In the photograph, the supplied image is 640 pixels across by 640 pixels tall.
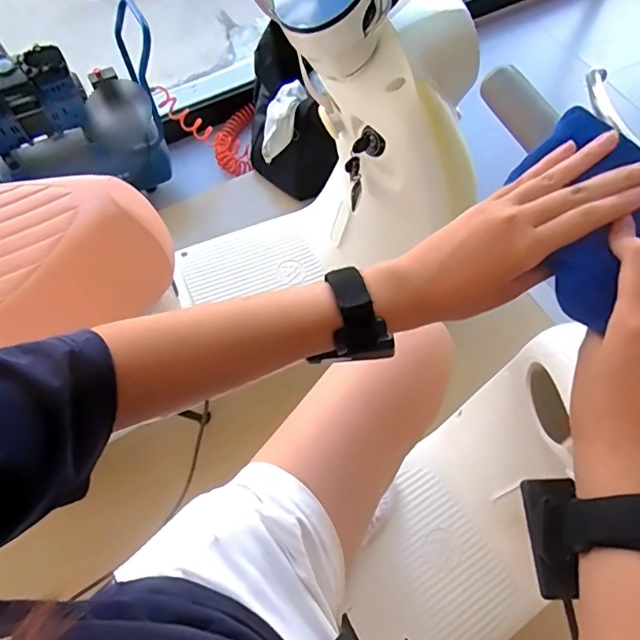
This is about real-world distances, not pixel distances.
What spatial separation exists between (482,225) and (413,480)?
69.3 cm

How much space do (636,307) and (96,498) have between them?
1111 millimetres

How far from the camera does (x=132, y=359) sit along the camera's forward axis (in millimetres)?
292

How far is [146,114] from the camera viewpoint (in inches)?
53.22

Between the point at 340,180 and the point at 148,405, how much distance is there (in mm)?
905

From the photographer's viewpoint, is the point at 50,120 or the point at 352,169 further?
the point at 50,120

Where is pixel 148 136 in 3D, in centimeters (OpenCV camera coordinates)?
(-47.2, -50.4, 137.7)

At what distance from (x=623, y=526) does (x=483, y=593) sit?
0.666m

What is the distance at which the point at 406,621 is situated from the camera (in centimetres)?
83.0

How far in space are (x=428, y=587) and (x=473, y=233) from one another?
73.7 centimetres

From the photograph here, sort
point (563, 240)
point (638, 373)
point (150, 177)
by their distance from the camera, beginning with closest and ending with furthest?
point (638, 373) → point (563, 240) → point (150, 177)

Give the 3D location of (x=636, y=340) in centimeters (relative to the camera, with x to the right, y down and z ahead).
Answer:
(17.4, 1.1, 27.5)

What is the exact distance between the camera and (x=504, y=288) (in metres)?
0.328

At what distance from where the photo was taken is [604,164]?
0.321m

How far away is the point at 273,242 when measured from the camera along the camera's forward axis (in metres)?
1.163

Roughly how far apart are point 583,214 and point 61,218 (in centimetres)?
64.6

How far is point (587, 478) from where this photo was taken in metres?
0.285

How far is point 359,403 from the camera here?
534mm

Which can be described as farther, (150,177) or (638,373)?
(150,177)

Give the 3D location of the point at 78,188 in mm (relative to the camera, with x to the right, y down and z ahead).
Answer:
(-339, -184, 702)

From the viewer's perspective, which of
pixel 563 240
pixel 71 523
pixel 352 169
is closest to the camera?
pixel 563 240

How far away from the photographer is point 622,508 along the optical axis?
26.0 cm

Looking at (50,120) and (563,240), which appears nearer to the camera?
(563,240)
